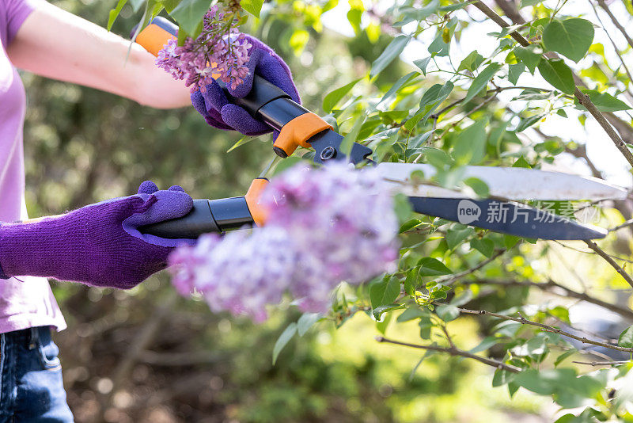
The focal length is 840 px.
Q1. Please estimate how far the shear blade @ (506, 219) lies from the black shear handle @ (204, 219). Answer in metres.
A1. 0.310 m.

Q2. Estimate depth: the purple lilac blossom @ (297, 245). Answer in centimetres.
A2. 60.7 cm.

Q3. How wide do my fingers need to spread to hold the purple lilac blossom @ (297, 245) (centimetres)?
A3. 10.0 cm.

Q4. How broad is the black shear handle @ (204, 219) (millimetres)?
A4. 35 mm.

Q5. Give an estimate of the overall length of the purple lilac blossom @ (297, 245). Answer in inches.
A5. 6.6 in.

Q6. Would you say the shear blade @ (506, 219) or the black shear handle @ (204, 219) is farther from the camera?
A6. The black shear handle.

